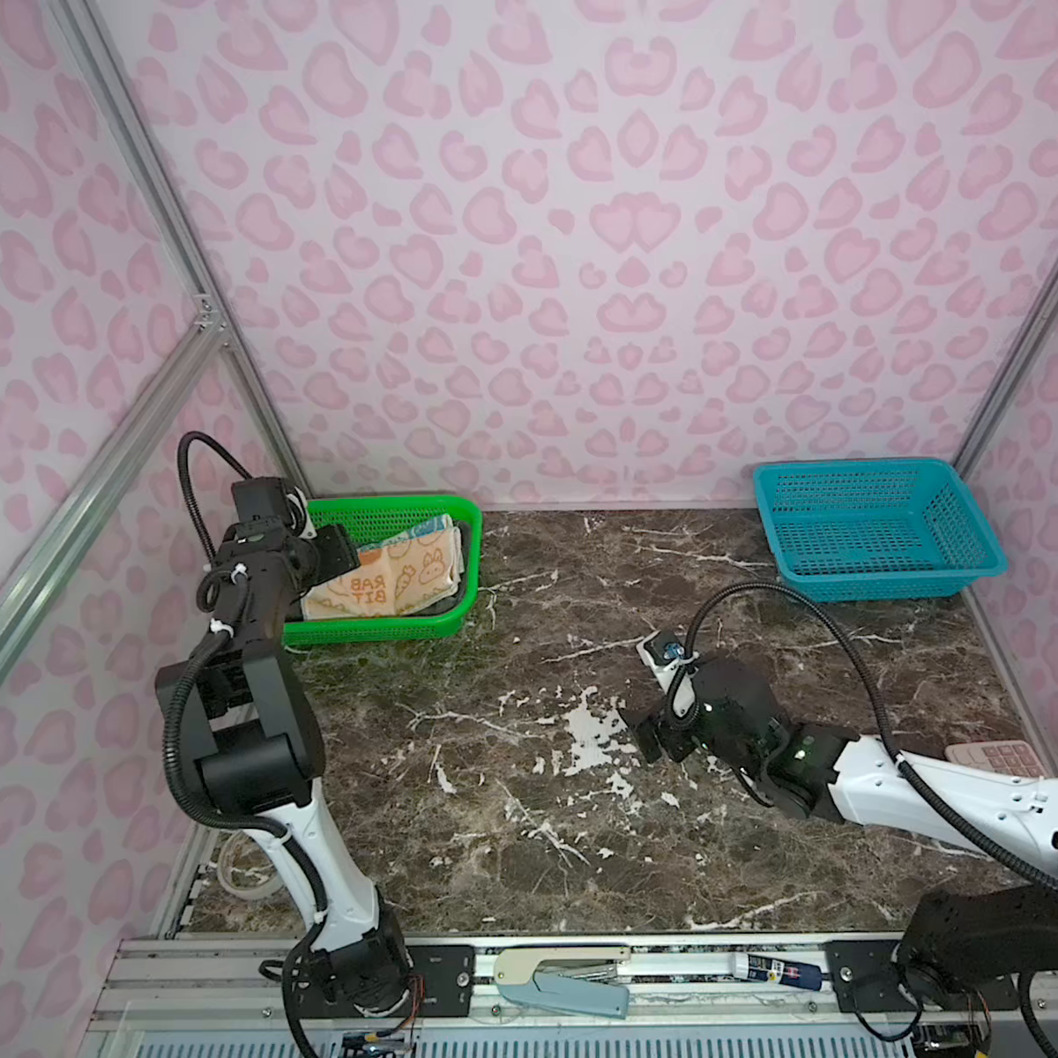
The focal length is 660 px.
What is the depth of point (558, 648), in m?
1.036
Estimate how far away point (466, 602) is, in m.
0.975
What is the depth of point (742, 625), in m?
1.064
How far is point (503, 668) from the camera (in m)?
1.014
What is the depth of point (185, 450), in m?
0.730
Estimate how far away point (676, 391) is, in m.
1.088
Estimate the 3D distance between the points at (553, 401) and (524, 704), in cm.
49.4
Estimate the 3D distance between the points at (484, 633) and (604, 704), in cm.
22.8
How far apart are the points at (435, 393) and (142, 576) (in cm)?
49.7
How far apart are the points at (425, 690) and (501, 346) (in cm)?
53.9
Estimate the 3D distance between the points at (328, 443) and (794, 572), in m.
0.817
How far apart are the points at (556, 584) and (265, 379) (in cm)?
57.1
